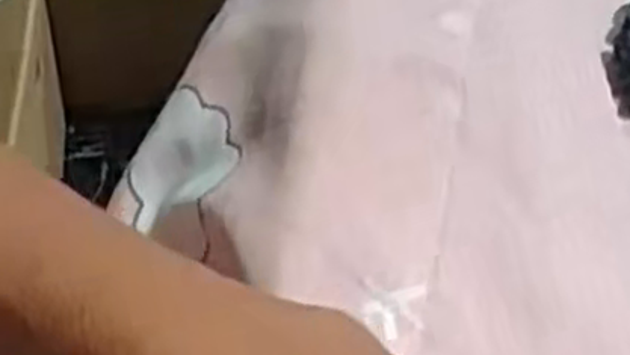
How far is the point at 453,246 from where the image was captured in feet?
0.870

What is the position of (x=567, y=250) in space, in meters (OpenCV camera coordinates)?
(0.064, 0.018, 0.268)

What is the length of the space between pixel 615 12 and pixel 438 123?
0.068 metres

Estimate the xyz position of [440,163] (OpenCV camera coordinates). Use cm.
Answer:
(3.3, -0.4, 27.9)

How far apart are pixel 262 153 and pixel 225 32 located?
0.058 metres

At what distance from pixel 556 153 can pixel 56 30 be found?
614 millimetres

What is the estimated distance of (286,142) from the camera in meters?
0.282

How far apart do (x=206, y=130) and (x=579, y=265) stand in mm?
119

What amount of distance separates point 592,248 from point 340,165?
0.223ft

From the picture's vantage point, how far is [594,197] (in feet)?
0.912

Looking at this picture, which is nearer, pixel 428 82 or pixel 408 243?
pixel 408 243

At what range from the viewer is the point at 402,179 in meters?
0.274

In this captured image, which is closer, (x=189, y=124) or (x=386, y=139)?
(x=386, y=139)

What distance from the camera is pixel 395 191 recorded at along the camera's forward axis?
0.271 m

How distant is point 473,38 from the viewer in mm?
302

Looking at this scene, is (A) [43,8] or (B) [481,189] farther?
(A) [43,8]

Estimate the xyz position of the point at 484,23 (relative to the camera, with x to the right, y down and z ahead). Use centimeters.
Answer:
(4.9, -4.5, 30.4)

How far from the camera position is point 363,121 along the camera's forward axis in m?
0.281

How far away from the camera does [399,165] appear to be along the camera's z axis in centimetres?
27.6

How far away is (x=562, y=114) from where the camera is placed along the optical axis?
29.1 cm

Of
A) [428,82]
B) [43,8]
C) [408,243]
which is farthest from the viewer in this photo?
[43,8]

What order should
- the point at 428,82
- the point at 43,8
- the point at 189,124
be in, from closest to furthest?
the point at 428,82 → the point at 189,124 → the point at 43,8

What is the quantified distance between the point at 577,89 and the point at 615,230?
0.146ft
